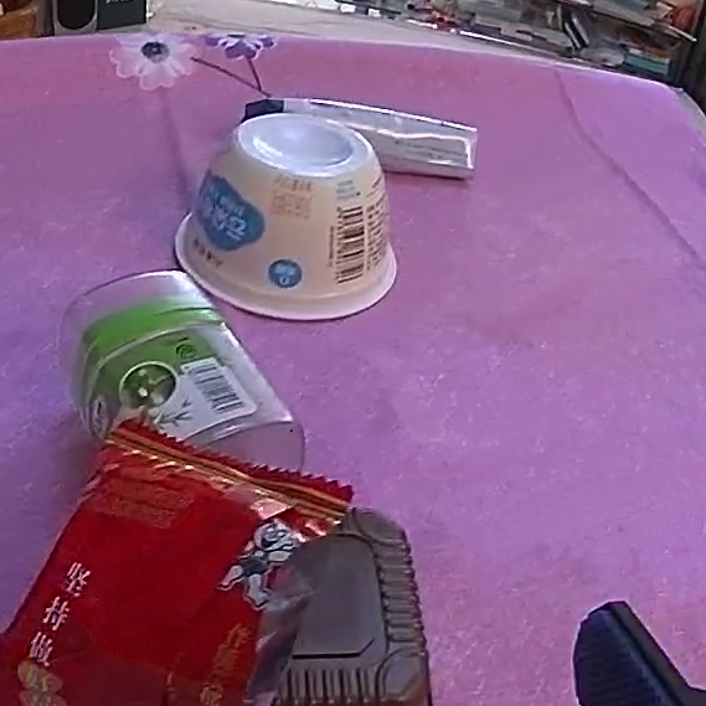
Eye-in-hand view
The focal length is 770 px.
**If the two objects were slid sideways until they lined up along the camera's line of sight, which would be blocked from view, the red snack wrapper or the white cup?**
the white cup

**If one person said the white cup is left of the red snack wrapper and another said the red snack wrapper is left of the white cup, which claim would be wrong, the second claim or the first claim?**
the first claim

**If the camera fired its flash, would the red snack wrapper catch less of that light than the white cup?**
no

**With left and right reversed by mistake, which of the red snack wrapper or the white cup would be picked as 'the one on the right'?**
the red snack wrapper

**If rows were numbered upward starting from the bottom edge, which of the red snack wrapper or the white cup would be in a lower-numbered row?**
the red snack wrapper

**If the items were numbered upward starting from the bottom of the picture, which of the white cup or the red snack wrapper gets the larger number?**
the white cup

